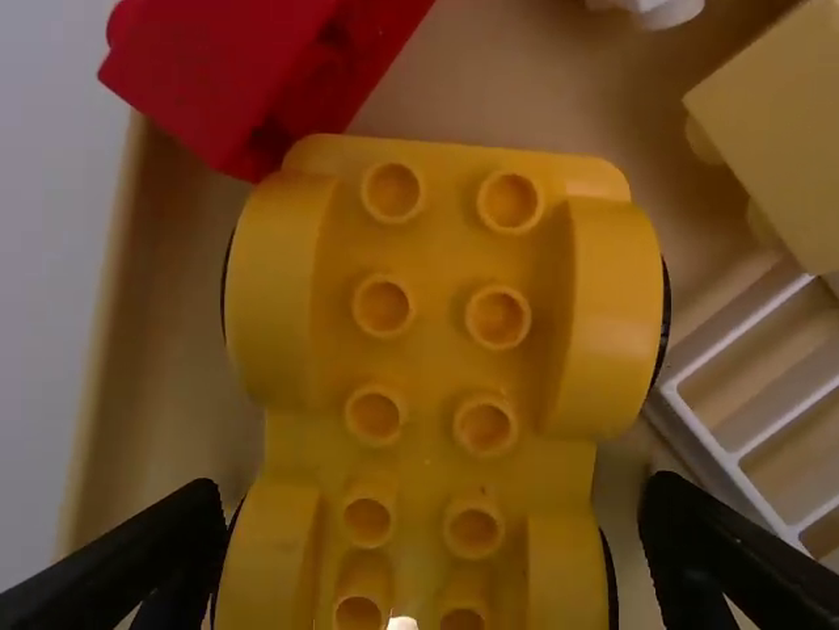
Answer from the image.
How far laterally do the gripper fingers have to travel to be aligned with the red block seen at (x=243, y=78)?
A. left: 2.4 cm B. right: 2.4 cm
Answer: A
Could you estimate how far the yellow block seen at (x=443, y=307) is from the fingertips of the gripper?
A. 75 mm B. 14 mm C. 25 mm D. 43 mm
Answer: D
